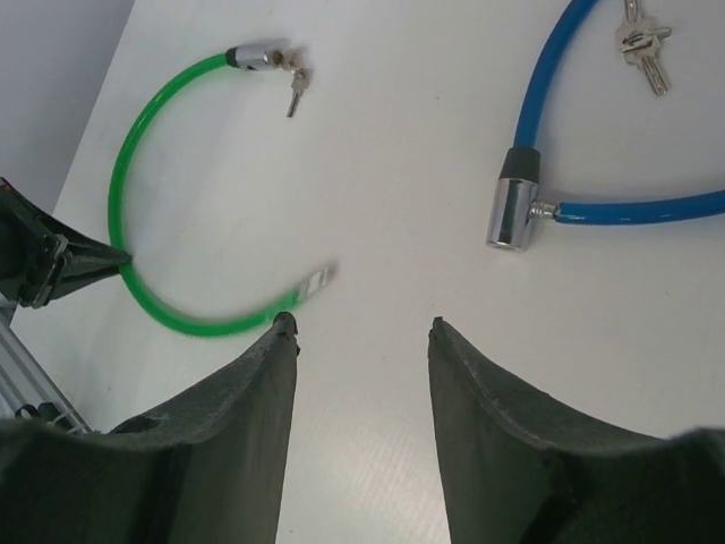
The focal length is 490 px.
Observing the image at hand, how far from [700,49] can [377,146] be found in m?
0.20

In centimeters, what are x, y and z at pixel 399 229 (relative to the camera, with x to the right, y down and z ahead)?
(2.6, -3.0, 34.3)

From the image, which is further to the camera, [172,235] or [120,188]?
[120,188]

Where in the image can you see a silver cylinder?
[510, 209]

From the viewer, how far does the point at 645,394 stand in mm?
251

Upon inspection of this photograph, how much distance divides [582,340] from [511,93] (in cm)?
16.2

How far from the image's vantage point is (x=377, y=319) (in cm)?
34.1

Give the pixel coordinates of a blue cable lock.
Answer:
(677, 204)

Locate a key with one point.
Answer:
[296,92]

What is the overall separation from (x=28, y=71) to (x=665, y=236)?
674mm

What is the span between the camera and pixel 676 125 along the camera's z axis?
0.857ft

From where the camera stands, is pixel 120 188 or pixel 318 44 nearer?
pixel 318 44

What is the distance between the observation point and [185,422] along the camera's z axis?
0.244 feet

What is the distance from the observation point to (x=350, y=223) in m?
0.36

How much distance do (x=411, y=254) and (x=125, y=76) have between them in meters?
0.44

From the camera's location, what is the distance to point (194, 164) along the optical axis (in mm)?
472

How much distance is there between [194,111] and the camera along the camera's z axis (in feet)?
1.59

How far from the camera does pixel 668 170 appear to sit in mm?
260

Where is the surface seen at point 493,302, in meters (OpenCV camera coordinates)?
(0.081, 0.018, 0.300)

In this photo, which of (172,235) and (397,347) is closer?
(397,347)
